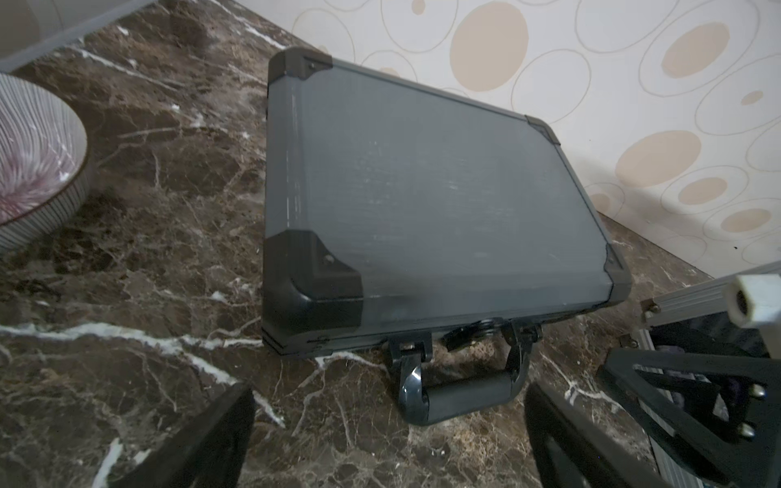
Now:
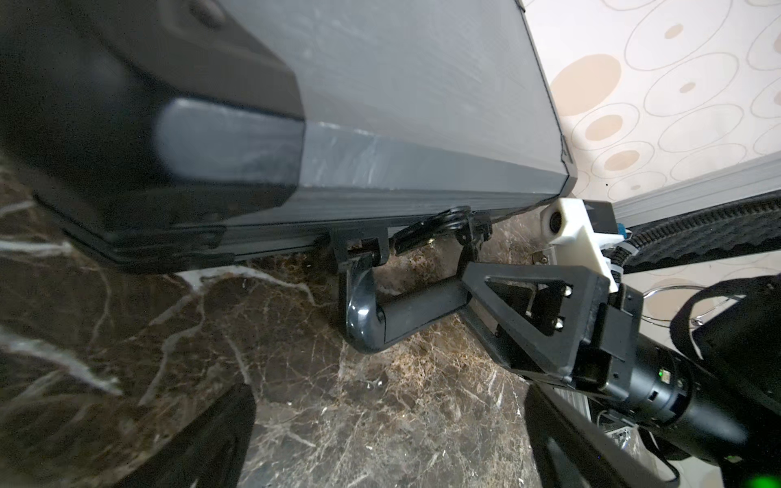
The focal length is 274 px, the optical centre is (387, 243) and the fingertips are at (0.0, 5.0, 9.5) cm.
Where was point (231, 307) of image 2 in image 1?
[339, 379]
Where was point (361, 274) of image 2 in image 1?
[411, 367]
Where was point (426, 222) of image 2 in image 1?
[464, 329]
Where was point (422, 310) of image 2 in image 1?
[463, 398]
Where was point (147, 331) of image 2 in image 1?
[297, 390]
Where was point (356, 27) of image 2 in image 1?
[396, 234]
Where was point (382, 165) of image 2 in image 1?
[408, 308]
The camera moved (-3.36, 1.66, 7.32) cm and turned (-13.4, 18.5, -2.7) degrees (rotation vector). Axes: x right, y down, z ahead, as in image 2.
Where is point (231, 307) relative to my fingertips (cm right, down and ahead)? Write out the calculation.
Match in image 1: (339, 379)
Lens distortion: small
Without the rotation = (339, 379) rotated by (13.4, -18.5, 2.7) degrees = (242, 312)
Parallax in x = 242 - 231 = 11 px
Pixels from centre = 242 - 387 = -145 px
Depth = (focal length * move right - pixels from centre * move ahead) / parallax = (274 * (-3.36) - (-145) * 7.32) / 11 = (-920.64 - (-1061.4)) / 11 = 140.76 / 11 = 12.8 cm
Right of the camera ≈ -7.3 cm
Down from the camera ≈ 2.7 cm
From the fingertips = (right, down, depth) - fingertips = (-7.3, 2.7, 12.8) - (0.0, 5.0, 9.5) = (-7.3, -2.3, 3.3) cm
Between the fingers? no
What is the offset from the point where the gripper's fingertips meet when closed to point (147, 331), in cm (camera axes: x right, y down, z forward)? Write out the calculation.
Match in image 1: (297, 390)
Lens distortion: small
Without the rotation = (297, 390) rotated by (13.4, -18.5, 2.7) degrees = (192, 326)
Parallax in x = 192 - 147 = 45 px
Pixels from centre = 192 - 387 = -195 px
Depth = (focal length * move right - pixels from centre * move ahead) / parallax = (274 * (-3.36) - (-195) * 7.32) / 45 = (-920.64 - (-1427.4)) / 45 = 506.76 / 45 = 11.3 cm
Right of the camera ≈ -10.0 cm
Down from the camera ≈ 3.4 cm
From the fingertips = (right, down, depth) - fingertips = (-10.0, 3.4, 11.3) - (0.0, 5.0, 9.5) = (-10.0, -1.6, 1.8) cm
Between the fingers? no
